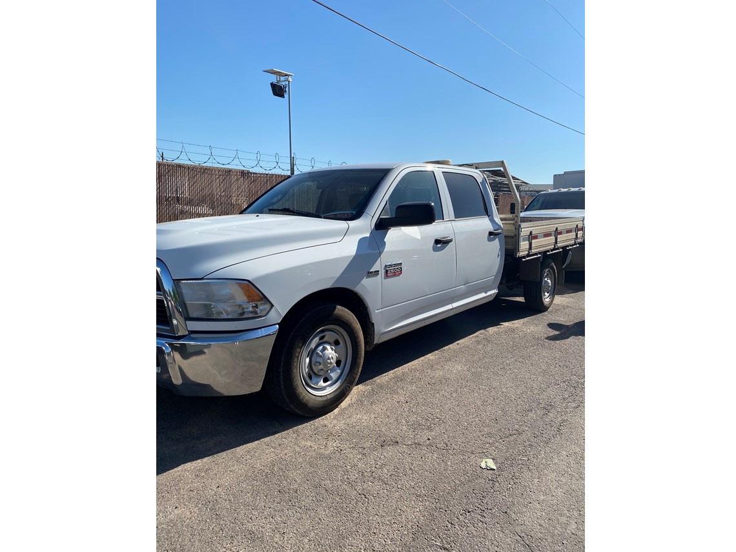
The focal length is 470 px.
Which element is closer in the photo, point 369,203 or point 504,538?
point 504,538

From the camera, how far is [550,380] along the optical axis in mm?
4136

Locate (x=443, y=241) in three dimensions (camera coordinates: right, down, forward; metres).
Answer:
(0.71, -0.32, 4.37)

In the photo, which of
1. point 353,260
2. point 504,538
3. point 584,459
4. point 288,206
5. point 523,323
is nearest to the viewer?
point 504,538

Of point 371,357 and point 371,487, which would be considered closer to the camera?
point 371,487

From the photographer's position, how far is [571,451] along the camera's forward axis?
296cm

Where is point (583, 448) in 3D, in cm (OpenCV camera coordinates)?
(138, 110, 299)

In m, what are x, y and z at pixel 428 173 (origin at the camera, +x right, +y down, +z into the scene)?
(0.60, -1.02, 4.61)

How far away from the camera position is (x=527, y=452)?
2.97 meters

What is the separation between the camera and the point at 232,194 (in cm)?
1258

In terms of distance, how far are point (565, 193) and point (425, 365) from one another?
8091mm

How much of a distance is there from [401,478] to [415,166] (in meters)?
2.87

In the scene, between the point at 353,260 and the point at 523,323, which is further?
the point at 523,323

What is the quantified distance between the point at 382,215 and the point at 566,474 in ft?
7.61

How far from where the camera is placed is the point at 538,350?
16.2 ft

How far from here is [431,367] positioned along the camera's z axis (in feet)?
14.5

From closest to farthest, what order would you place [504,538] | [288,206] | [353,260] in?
1. [504,538]
2. [353,260]
3. [288,206]

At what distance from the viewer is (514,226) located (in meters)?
5.80

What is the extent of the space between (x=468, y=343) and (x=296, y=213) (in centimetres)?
243

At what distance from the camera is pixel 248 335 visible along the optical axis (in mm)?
2888

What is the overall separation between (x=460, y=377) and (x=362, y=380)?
88cm

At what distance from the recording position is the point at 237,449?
2995 millimetres

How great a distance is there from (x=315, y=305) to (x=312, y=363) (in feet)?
1.39
